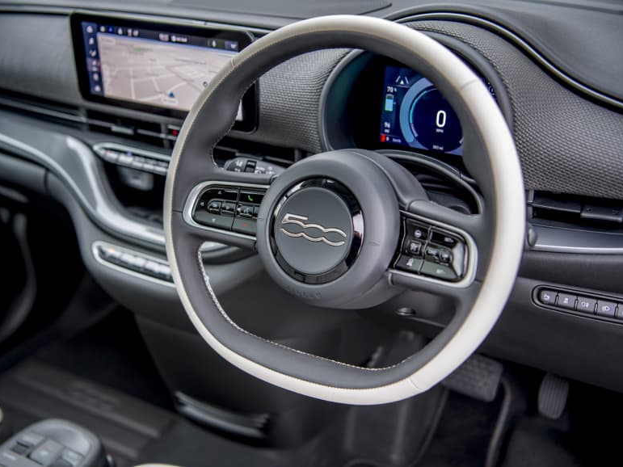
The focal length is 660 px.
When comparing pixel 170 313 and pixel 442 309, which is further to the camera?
pixel 170 313

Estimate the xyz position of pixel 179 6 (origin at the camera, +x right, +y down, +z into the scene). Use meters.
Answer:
(-0.24, -0.42, 1.20)

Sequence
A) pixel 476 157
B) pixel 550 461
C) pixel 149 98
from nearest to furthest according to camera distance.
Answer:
pixel 476 157
pixel 149 98
pixel 550 461

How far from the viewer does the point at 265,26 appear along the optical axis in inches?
43.0

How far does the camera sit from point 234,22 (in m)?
1.12

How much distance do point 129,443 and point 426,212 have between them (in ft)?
3.95

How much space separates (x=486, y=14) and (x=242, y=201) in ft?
1.44

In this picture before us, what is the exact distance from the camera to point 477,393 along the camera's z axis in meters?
1.60

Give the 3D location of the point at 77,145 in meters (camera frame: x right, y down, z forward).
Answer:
(-0.49, -0.19, 1.38)

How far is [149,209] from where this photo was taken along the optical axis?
1.40 m

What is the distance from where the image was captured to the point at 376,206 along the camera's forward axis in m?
0.78

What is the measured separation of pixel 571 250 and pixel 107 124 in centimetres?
94

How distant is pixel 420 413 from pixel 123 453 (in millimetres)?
747

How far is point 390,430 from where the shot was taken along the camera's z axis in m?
1.61

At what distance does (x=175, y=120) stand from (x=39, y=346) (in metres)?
1.03

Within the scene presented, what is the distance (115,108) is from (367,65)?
0.56m

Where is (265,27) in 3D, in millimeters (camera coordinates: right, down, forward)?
(-76, -341, 1091)

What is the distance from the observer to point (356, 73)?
1.03 meters

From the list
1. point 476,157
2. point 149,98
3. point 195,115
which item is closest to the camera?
point 476,157

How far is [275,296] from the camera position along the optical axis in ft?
3.90

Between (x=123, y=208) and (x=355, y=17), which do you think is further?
(x=123, y=208)

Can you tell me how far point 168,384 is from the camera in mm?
1605

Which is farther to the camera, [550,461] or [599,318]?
[550,461]
